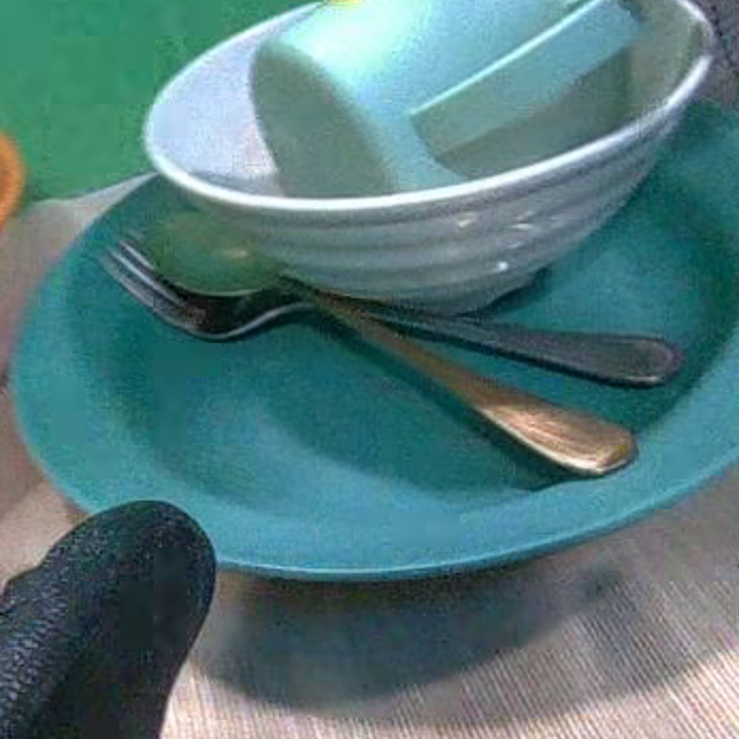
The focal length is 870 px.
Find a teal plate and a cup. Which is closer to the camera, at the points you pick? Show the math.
Teal plate: at (318, 463), depth ≈ 22.3 cm
Cup: at (427, 75), depth ≈ 19.9 cm
Depths: 19.9 < 22.3
Closer: cup
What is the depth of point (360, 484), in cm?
21.5
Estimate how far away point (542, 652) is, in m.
0.183
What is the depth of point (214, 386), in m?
0.250
